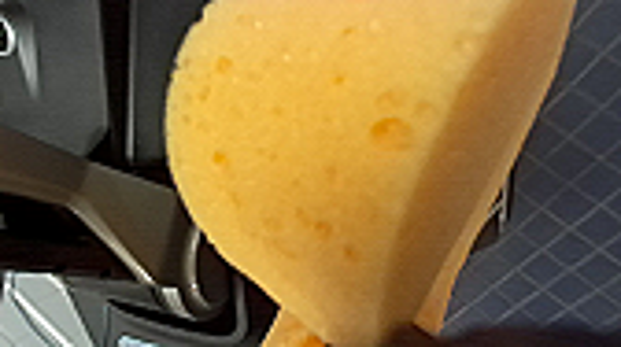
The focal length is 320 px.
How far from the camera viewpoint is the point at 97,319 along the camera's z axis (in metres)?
0.444

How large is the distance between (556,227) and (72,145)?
747 mm

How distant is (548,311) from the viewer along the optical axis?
581 mm

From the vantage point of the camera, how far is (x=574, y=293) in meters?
0.558

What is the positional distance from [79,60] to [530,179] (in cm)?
68.6

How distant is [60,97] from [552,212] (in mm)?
758

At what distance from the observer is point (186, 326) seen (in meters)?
0.362

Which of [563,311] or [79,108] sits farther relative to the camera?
[563,311]

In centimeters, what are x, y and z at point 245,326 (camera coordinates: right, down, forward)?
(-5.7, 15.3, 32.8)

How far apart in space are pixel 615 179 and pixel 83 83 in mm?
772

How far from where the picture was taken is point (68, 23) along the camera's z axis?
39.7 cm

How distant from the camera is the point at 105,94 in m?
0.389

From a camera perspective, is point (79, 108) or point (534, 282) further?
point (534, 282)

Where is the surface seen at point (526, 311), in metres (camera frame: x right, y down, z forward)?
(0.417, 0.252, 0.595)

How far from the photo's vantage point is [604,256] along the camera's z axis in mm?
528

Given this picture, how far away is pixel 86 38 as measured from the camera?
38.9cm

